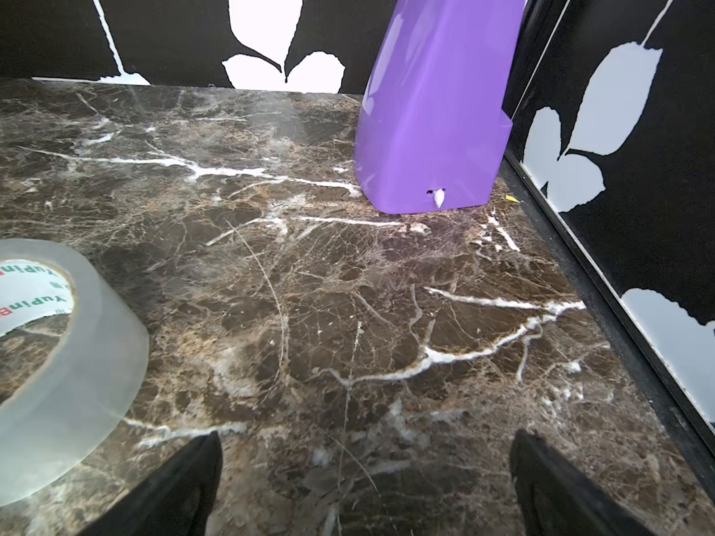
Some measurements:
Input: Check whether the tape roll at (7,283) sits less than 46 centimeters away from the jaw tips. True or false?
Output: True.
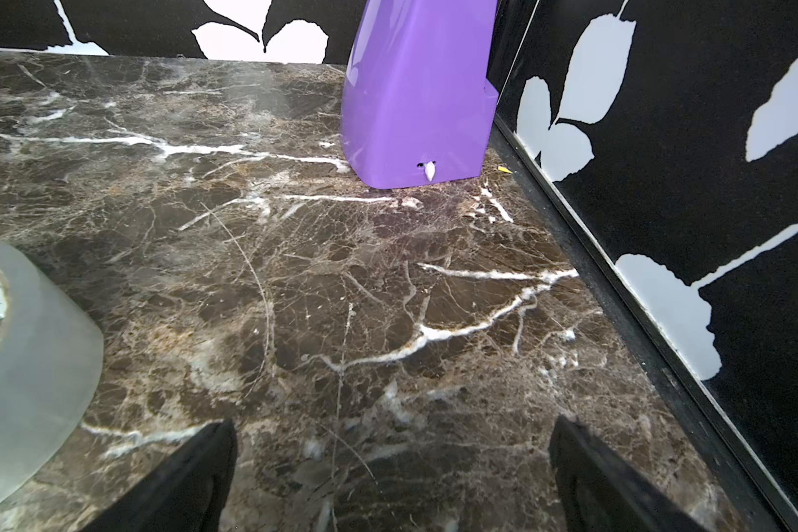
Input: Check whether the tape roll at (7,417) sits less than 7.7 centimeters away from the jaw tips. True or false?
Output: False.
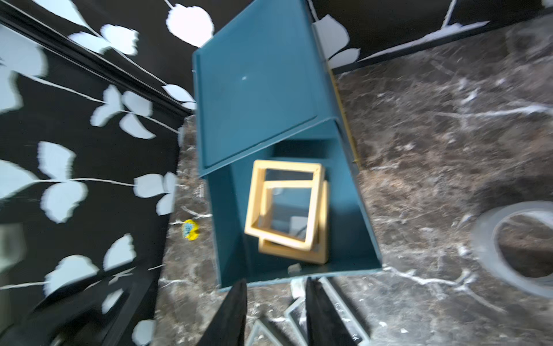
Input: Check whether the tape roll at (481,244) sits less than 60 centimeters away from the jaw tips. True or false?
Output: True.
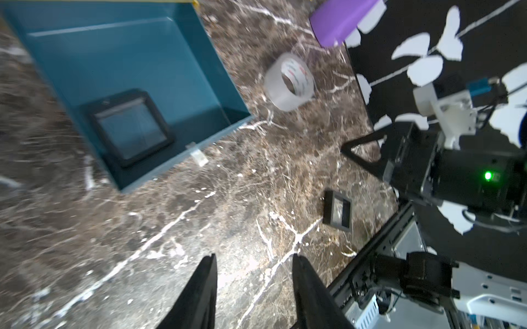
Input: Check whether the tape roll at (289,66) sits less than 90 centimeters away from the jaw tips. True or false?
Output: True.
